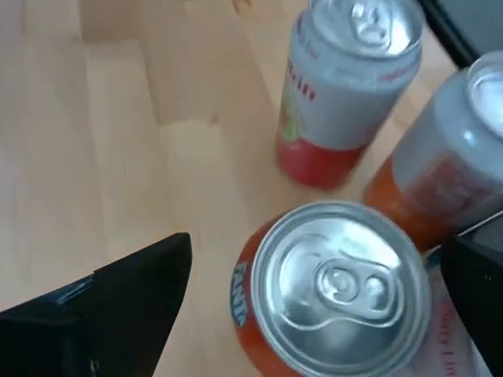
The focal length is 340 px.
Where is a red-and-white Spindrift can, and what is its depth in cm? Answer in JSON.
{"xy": [353, 59], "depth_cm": 14.8}
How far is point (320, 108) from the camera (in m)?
0.170
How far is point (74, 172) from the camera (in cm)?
23.9
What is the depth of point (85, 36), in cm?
29.5
